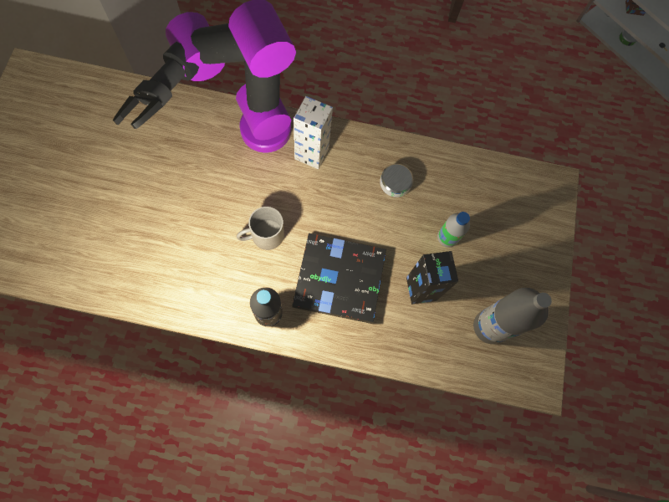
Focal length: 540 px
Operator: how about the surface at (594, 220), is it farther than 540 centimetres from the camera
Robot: no
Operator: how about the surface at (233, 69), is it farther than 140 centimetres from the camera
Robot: yes
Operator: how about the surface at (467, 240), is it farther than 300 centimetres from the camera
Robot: no
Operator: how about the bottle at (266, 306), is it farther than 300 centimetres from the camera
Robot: no
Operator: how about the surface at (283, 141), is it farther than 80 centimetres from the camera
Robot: yes
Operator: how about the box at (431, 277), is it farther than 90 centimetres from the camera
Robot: yes
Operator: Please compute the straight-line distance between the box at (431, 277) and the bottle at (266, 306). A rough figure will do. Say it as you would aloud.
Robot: thirty-seven centimetres
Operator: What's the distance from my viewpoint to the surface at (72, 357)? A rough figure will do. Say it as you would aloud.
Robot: two hundred eight centimetres
